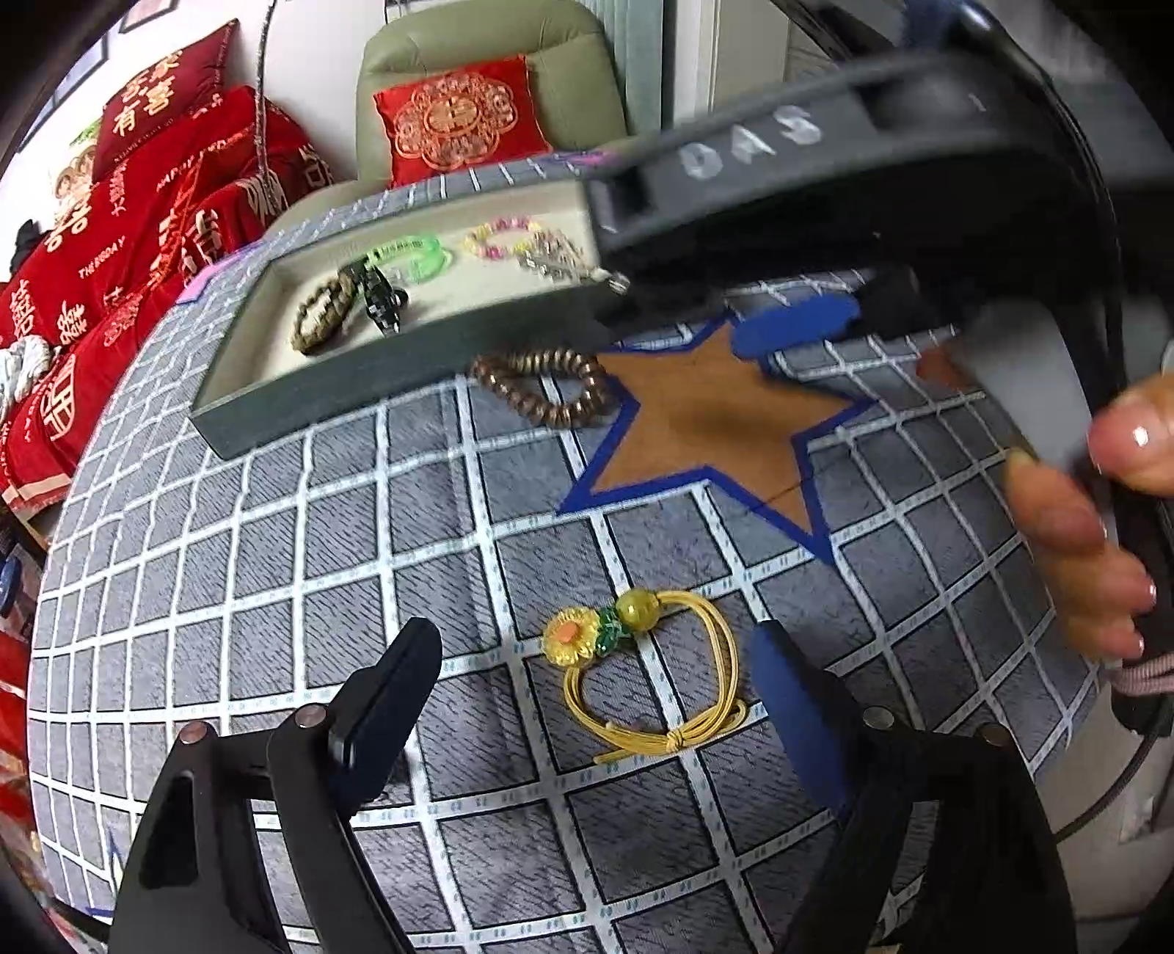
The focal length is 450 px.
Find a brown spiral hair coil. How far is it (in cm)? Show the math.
Location: (499, 376)
Edges: (497, 395), (606, 383)
Apparent size = √((606 − 497)² + (395 − 383)²) = 110 px
Physical size ≈ 4.5 cm
Distance from the camera = focal length × physical size / apparent size = 450 × 4.5 / 110 = 18.4 cm
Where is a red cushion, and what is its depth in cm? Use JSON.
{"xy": [446, 133], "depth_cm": 77.5}
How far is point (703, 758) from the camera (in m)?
0.11
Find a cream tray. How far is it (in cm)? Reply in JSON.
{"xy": [258, 392], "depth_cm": 16.3}
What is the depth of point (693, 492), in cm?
16.6
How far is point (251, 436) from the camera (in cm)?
17.9
